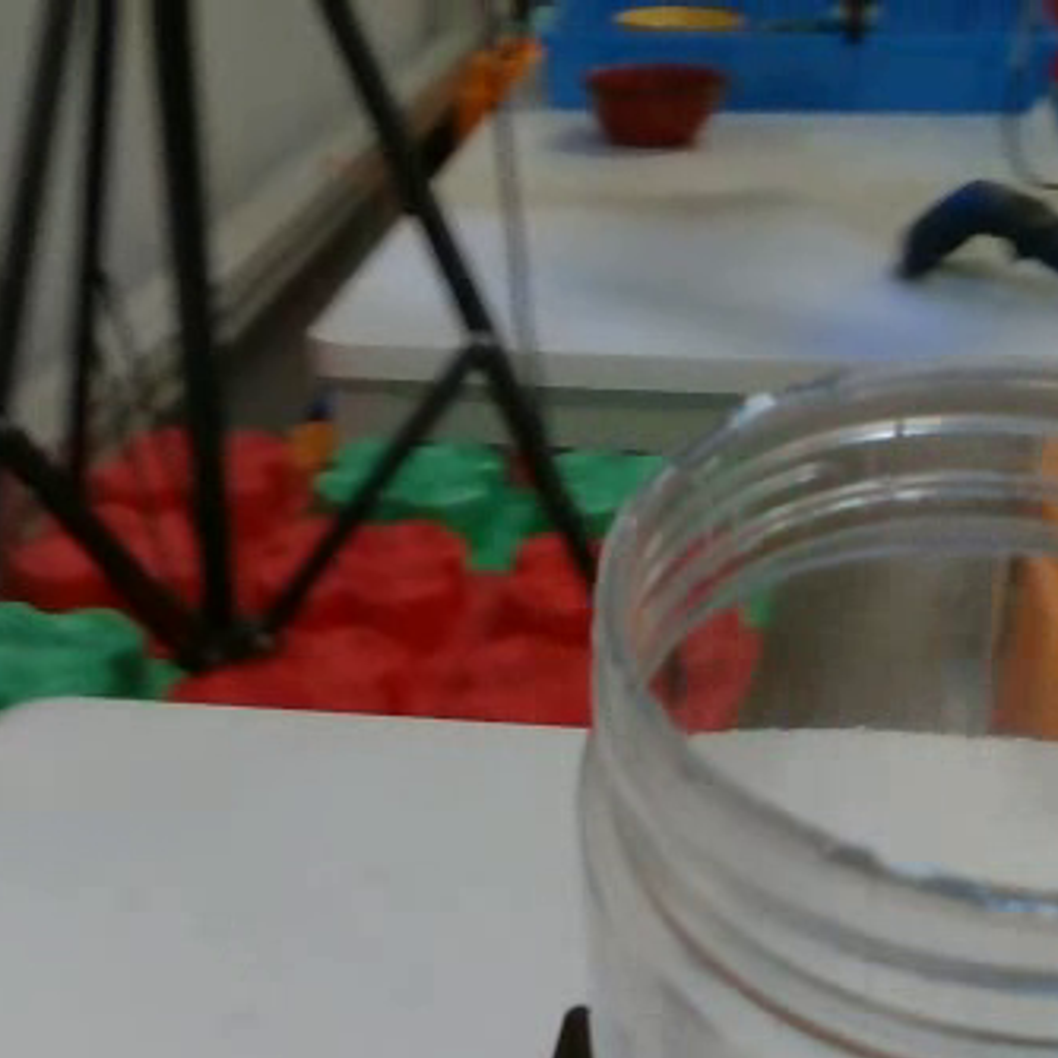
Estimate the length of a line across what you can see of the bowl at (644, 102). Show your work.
Real size ~ 12.1 cm
Edge pixels: (593, 106), (717, 106)
Apparent size = 717 - 593 = 124 px
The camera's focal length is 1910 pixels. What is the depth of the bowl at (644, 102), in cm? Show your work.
Depth = focal length * real size / apparent size = 1910 * 12.1 / 124 = 186.4 cm
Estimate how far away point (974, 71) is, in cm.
199.9
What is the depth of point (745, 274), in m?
1.487
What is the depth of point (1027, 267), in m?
1.513
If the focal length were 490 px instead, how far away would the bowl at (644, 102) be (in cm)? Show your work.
Depth = focal length * real size / apparent size = 490 * 12.1 / 124 = 47.8 cm
